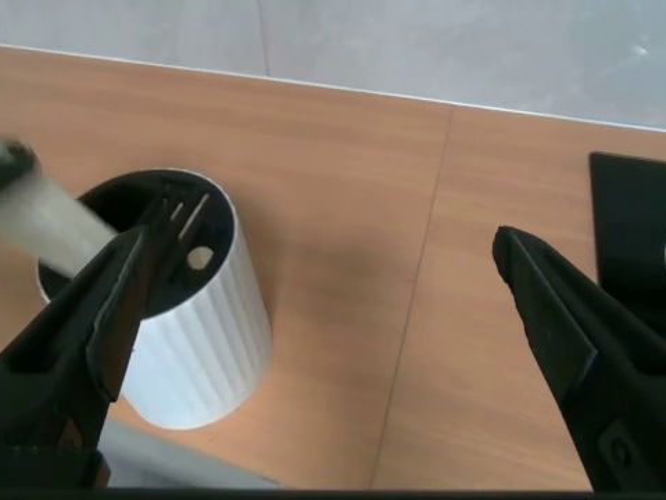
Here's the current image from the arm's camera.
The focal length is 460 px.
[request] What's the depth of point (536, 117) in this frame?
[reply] 70.9 cm
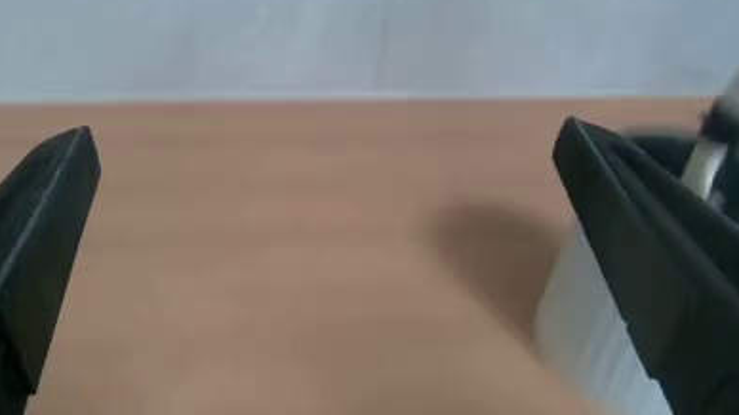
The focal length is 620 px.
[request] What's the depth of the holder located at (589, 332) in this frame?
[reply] 51.7 cm
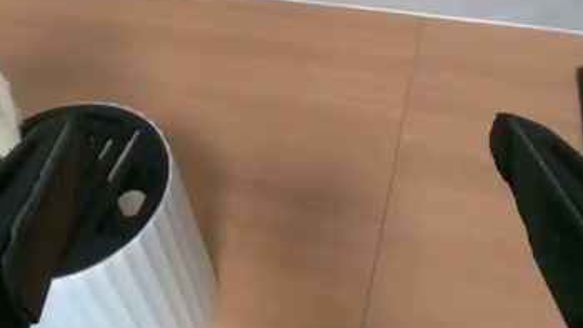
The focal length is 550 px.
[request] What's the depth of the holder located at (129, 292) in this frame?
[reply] 35.0 cm
